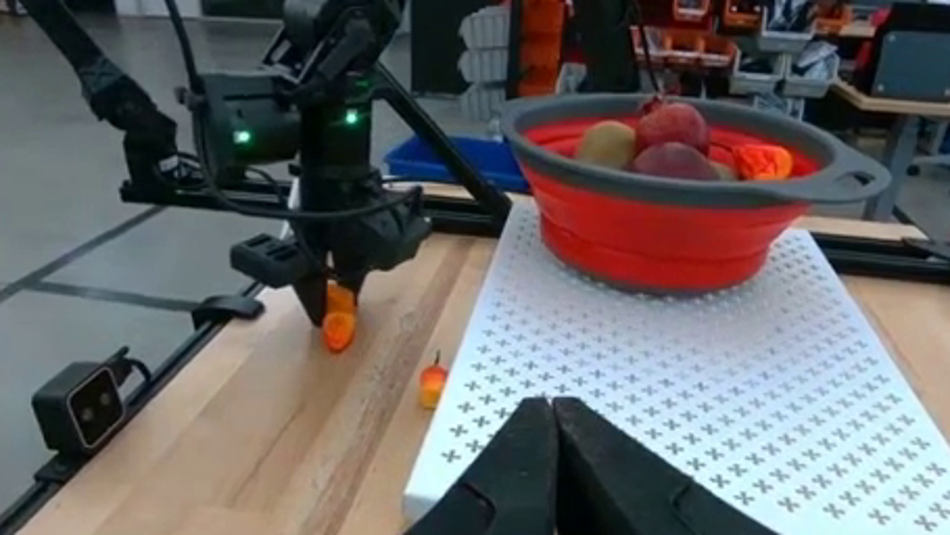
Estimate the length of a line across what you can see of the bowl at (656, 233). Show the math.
Physical size ≈ 17.3 cm
Opposite edges: (533, 193), (877, 193)
Size in pixels = 877 - 533 = 344 px
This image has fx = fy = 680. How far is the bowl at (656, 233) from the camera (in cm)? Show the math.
Distance = focal length · physical size / size in pixels = 680 · 17.3 / 344 = 34.2 cm
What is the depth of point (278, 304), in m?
0.647
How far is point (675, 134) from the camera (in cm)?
41.4
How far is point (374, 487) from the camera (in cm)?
43.8
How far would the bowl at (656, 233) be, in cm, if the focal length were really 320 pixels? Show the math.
Distance = focal length · physical size / size in pixels = 320 · 17.3 / 344 = 16.1 cm
